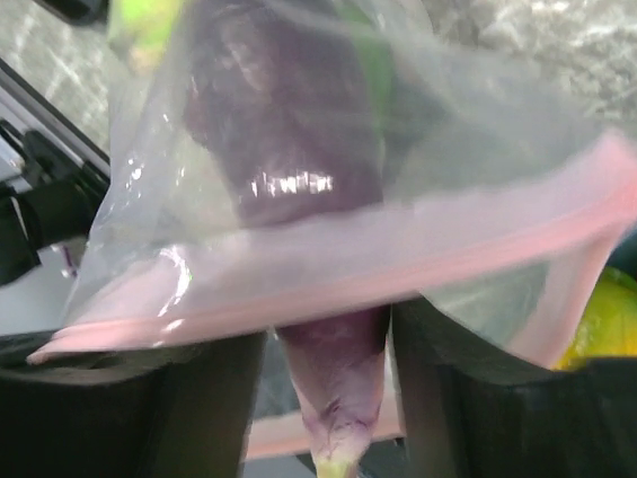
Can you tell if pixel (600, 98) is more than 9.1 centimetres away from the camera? yes
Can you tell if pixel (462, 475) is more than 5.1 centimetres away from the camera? yes
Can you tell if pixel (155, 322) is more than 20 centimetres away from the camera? no
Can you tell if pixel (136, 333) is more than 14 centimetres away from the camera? no
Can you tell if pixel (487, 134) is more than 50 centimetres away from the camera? no
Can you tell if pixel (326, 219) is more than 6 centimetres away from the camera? yes
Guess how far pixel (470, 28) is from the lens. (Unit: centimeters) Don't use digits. twenty-five centimetres
